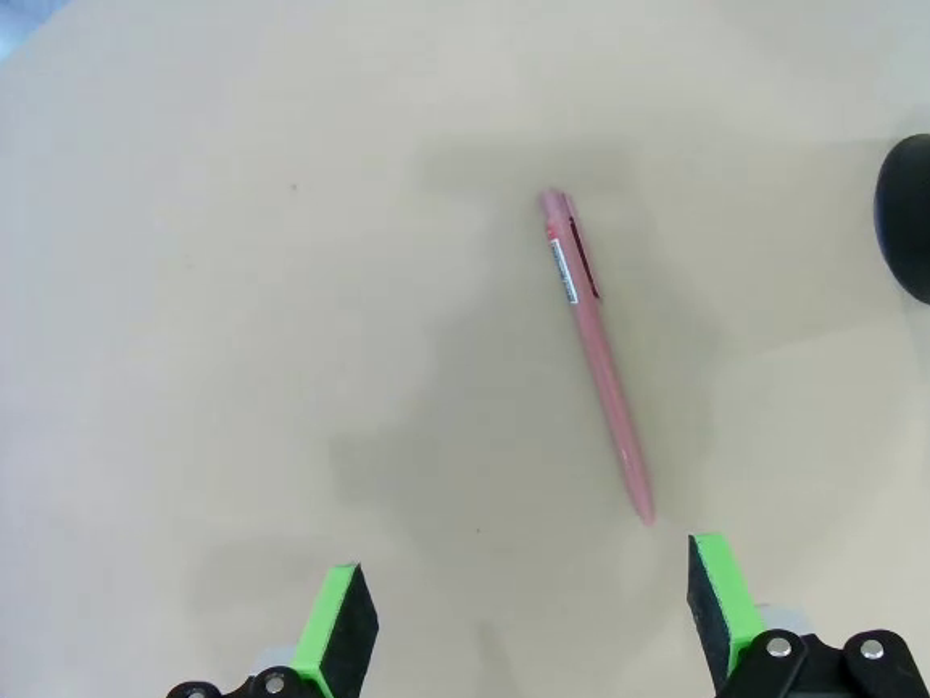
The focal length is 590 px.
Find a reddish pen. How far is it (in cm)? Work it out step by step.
Position in the image: (597, 355)
Endpoints: (550, 188), (650, 522)
Span in the image = √((650 - 550)² + (522 - 188)²) = 349 px
Real span ≈ 14.5 cm
Depth = focal length × real span / span in the image = 590 × 14.5 / 349 = 24.5 cm
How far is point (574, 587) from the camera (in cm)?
25.6
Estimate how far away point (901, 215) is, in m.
0.199
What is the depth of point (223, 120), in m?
0.207
